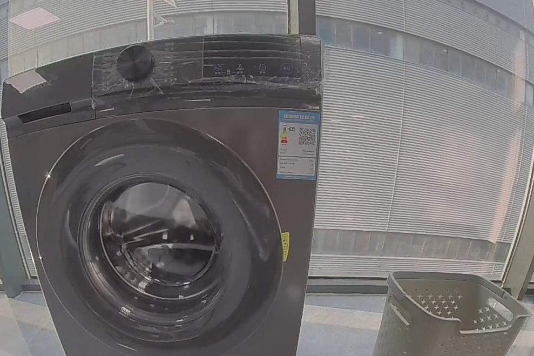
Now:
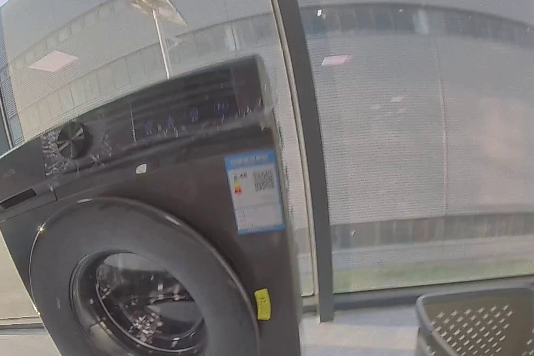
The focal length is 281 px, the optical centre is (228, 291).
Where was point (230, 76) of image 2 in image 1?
[296, 47]
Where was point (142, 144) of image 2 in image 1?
[208, 81]
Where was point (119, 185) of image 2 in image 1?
[171, 114]
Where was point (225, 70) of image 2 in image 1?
[292, 41]
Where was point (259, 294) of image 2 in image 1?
[284, 236]
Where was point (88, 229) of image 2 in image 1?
[123, 153]
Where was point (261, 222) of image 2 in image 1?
[297, 172]
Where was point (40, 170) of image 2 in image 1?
[86, 86]
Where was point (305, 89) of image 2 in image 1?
hidden
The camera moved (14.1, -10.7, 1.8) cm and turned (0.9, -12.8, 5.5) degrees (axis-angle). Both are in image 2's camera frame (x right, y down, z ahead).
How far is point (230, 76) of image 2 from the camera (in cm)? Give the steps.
In image 1: (296, 47)
Lens distortion: too large to triangulate
Estimated depth: about 30.0 cm
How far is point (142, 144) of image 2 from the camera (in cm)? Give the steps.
In image 1: (208, 81)
Lens distortion: too large to triangulate
Estimated depth: about 35.5 cm
